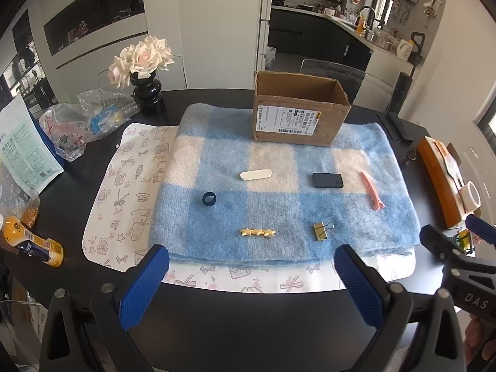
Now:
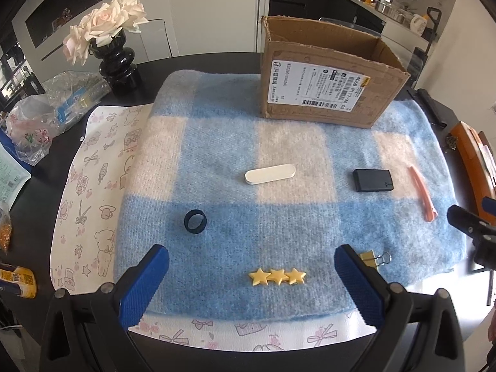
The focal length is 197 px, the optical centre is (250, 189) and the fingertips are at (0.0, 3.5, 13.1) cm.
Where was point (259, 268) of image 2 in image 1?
[246, 227]
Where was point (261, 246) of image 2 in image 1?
[248, 215]
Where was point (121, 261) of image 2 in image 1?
[158, 222]
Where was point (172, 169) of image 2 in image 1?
[194, 170]
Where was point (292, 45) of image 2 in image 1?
[269, 97]
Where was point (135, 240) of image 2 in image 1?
[169, 209]
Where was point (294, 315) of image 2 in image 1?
[268, 258]
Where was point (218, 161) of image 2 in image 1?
[224, 166]
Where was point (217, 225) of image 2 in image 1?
[222, 202]
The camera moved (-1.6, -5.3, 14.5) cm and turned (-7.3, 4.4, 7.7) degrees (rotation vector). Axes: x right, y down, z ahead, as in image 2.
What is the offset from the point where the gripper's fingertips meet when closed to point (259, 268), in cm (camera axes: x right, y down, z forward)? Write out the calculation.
Same point in image 1: (246, 227)
Lens distortion: small
Corrected for the turn = (246, 227) rotated by (7.3, -4.4, -7.7) degrees = (234, 203)
Shift in y = 203 - 268 = -65 px
Pixels from centre = 203 - 189 = 14 px
Depth = (focal length × move down - pixels from centre × move ahead) / shift = (197 × (-5.3) - 14 × 14.5) / (-65) = (-1044.1 - 203) / (-65) = -1247.1 / (-65) = 19.2 cm
Right of the camera ≈ 0.9 cm
Down from the camera ≈ 8.1 cm
From the fingertips = (right, down, depth) - fingertips = (0.9, 8.1, 19.2) - (0.0, 3.5, 13.1) = (0.9, 4.6, 6.1) cm
Would closing now pinch that exact spot? no
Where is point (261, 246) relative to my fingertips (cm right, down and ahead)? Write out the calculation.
Same point in image 1: (248, 215)
Lens distortion: small
Corrected for the turn = (248, 215) rotated by (7.3, -4.4, -7.7) degrees = (235, 191)
Shift in y = 191 - 246 = -55 px
Pixels from centre = 191 - 189 = 2 px
Depth = (focal length × move down - pixels from centre × move ahead) / shift = (197 × (-5.3) - 2 × 14.5) / (-55) = (-1044.1 - 29) / (-55) = -1073.1 / (-55) = 19.5 cm
Right of the camera ≈ 1.2 cm
Down from the camera ≈ 5.8 cm
From the fingertips = (right, down, depth) - fingertips = (1.2, 5.8, 19.5) - (0.0, 3.5, 13.1) = (1.2, 2.3, 6.4) cm
Would closing now pinch that exact spot? no
